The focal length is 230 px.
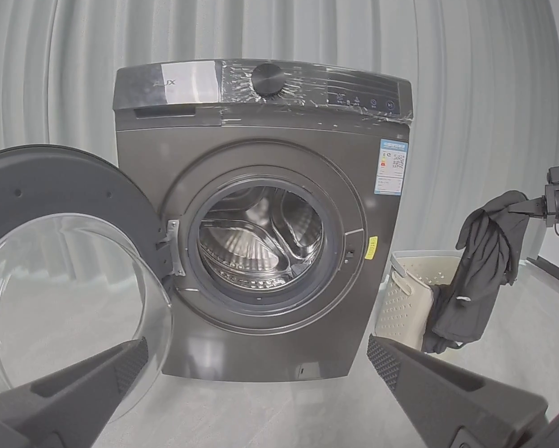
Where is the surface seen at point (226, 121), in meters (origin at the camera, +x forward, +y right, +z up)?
(0.389, -0.093, 0.183)

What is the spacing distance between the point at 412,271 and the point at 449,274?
0.206m

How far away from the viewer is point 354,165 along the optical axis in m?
0.446

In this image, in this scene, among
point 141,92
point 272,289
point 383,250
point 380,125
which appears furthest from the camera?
point 272,289

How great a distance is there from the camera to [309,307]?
1.811 feet

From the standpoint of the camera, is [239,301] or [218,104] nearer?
[218,104]

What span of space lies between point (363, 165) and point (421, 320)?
516 mm

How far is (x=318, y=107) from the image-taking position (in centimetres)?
39.3

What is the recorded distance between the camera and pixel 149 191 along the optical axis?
0.419 meters

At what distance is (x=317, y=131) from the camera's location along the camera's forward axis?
1.356 ft

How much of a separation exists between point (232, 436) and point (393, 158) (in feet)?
2.547

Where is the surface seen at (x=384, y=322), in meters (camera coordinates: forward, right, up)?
(0.811, 0.403, -0.366)

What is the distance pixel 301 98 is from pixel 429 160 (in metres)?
0.973

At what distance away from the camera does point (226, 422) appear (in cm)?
51.0

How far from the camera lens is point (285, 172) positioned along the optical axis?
44.7 cm

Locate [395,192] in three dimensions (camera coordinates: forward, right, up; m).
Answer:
(0.474, 0.249, 0.067)

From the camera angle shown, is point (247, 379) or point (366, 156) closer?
point (366, 156)

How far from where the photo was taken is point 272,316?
0.547 meters

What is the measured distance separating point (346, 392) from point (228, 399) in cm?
36.7

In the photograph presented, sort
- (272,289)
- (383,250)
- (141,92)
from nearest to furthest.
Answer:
(141,92), (383,250), (272,289)

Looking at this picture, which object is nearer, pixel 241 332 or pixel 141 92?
pixel 141 92

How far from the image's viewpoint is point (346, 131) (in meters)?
0.419

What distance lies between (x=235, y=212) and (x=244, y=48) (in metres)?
0.691
